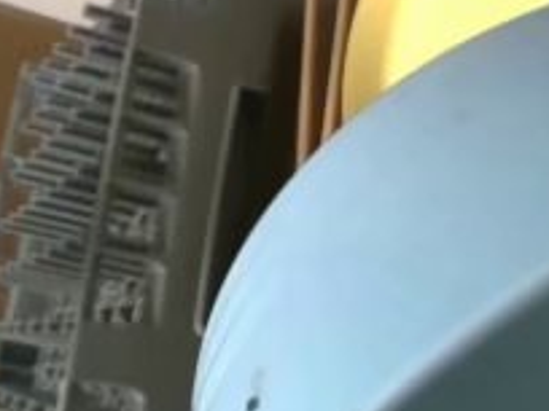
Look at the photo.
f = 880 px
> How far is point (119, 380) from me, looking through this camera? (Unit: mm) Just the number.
460
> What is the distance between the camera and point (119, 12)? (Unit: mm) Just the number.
644
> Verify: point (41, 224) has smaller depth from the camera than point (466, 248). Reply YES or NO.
NO
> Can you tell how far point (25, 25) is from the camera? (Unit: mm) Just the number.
1154
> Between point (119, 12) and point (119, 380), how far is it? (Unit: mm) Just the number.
303
